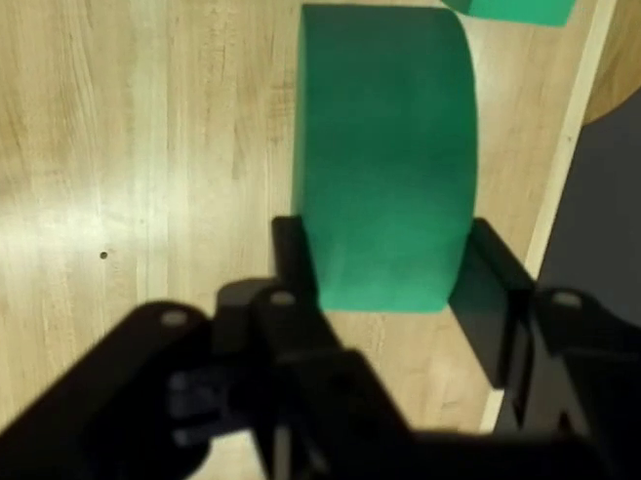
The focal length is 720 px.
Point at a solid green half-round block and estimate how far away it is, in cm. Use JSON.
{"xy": [386, 78], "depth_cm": 16.0}
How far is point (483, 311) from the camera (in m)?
0.15
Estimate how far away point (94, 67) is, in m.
0.53
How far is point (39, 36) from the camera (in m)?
0.51
